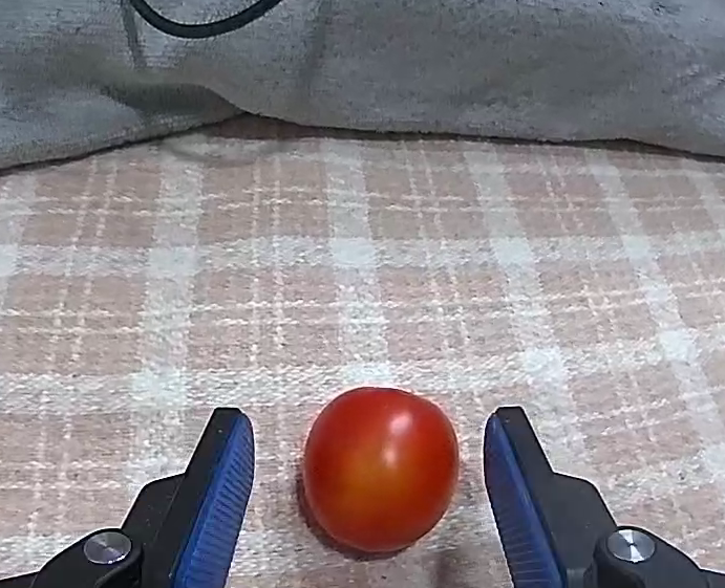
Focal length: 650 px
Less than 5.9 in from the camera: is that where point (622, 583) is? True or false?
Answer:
True
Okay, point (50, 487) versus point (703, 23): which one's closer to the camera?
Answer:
Point (50, 487)
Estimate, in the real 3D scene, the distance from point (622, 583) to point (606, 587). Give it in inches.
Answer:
0.1 in
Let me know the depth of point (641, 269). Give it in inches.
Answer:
7.8 in
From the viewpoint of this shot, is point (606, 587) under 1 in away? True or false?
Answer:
False
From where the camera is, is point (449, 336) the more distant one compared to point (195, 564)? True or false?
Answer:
True
